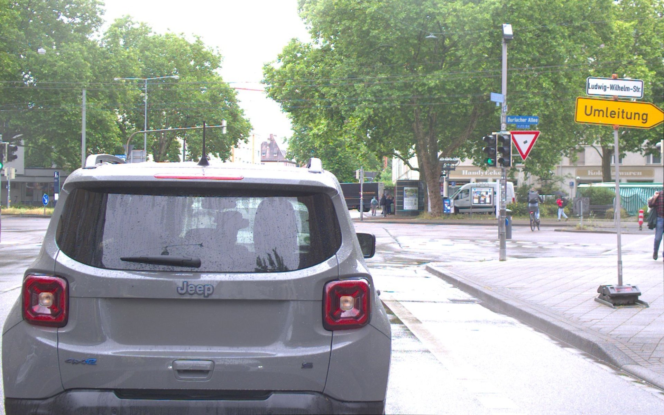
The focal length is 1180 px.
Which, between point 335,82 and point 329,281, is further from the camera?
point 335,82

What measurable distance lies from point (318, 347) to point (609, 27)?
70.4 meters

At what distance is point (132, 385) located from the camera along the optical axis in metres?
4.81

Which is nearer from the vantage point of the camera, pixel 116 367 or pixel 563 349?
pixel 116 367

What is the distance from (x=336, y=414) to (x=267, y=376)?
352 mm

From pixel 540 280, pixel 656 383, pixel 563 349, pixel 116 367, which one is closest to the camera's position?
pixel 116 367

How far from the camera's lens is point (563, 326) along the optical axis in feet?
44.0

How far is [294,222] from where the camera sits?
5.06m

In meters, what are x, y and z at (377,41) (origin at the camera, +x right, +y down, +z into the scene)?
(2.86, -9.70, 71.49)

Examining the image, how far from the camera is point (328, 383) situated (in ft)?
16.4

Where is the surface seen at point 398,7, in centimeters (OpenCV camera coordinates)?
(405, -1138, 6941)

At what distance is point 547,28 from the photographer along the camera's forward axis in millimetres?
69999

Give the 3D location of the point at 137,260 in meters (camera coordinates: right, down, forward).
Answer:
(-0.80, 0.24, 4.92)

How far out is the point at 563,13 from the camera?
75.0m

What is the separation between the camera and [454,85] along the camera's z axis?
232ft

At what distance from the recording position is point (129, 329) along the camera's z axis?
16.2 feet

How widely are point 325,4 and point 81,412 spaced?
73.1 m

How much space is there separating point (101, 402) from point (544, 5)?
218ft

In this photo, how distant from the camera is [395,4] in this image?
229 ft

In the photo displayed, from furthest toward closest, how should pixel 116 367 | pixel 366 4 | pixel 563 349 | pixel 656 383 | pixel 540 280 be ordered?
pixel 366 4 → pixel 540 280 → pixel 563 349 → pixel 656 383 → pixel 116 367

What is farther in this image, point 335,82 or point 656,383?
point 335,82

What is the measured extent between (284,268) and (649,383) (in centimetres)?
614

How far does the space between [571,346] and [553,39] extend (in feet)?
192
